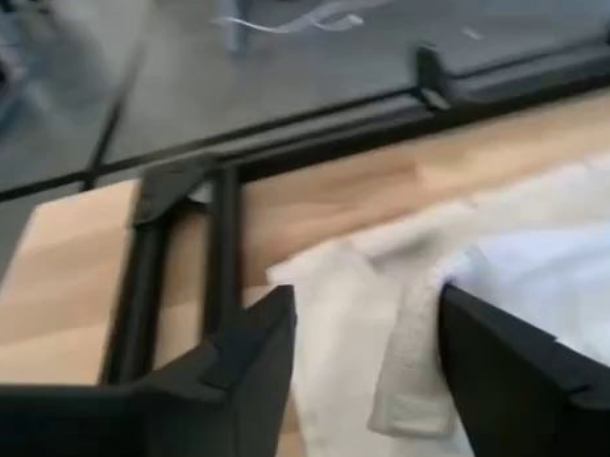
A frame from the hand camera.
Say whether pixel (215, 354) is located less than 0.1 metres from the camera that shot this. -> yes
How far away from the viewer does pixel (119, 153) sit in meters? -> Maybe 1.859 metres.
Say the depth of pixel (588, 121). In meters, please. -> 0.282 metres.
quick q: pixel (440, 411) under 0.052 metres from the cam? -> no
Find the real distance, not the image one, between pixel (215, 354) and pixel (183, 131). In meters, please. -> They're about 1.893 metres apart.
